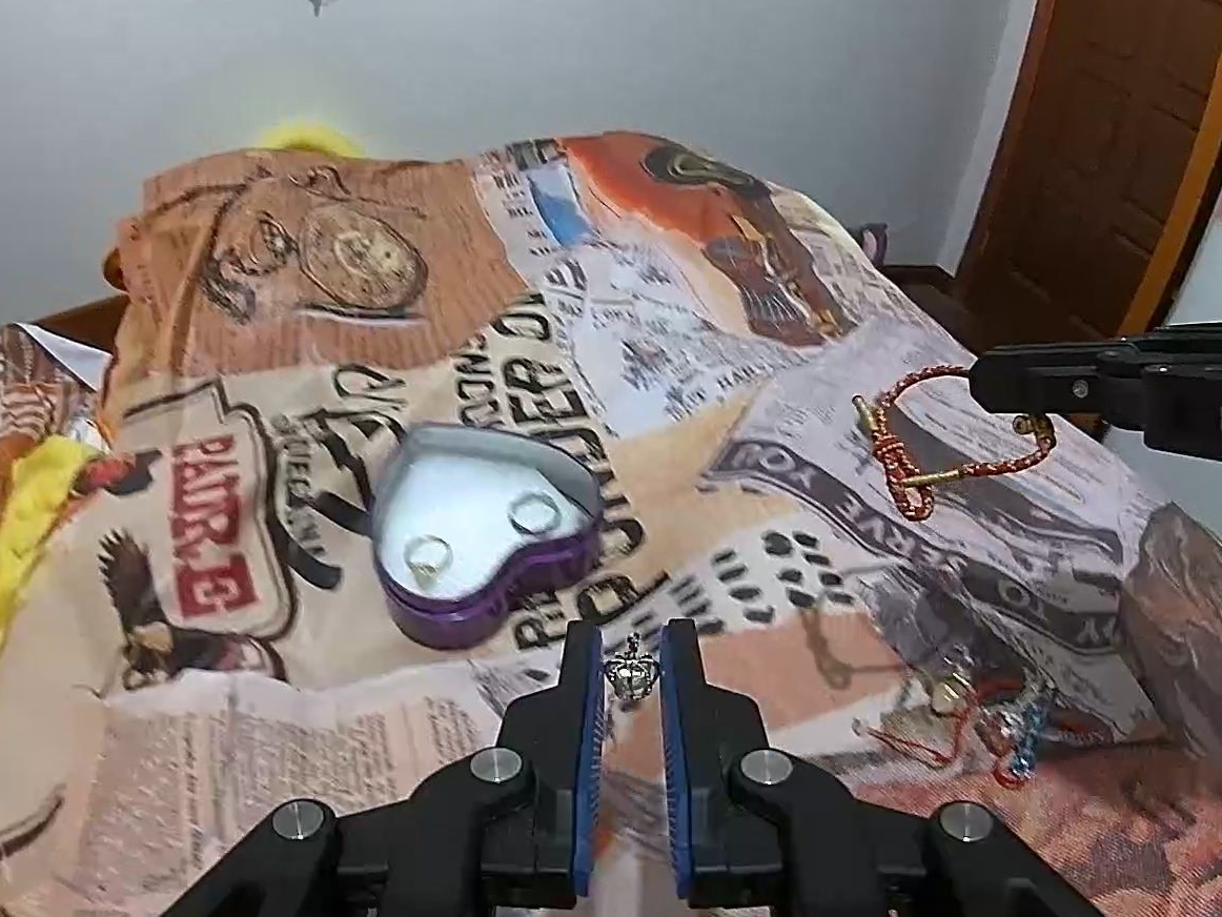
**Question:** Teleop here, how wide is the purple heart-shaped tin at (487, 528) so I can set the jaws in cm?
**Answer:** 9.8

